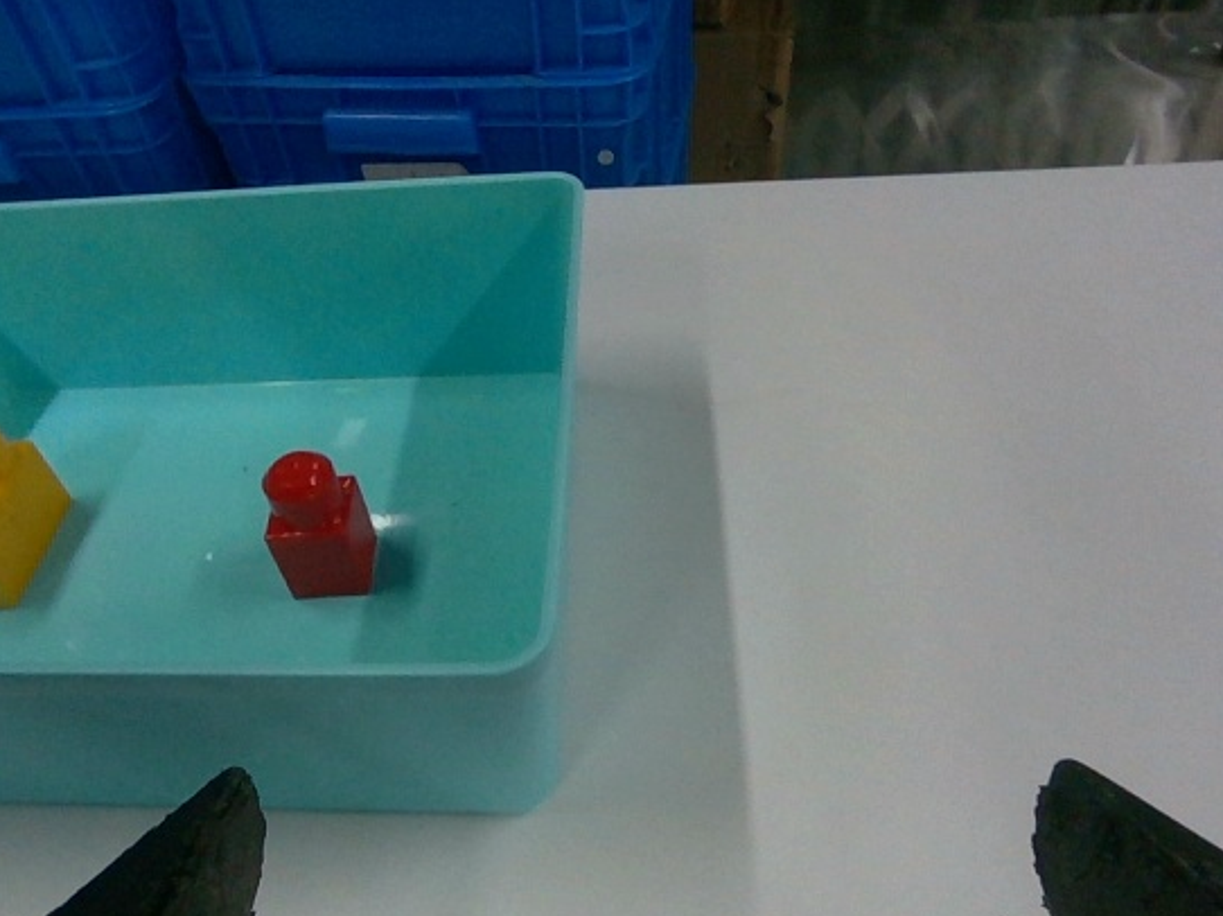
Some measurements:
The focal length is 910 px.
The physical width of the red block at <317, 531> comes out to 4 centimetres.
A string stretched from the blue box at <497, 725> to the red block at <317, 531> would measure 13 centimetres.
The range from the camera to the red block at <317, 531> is 33 centimetres.
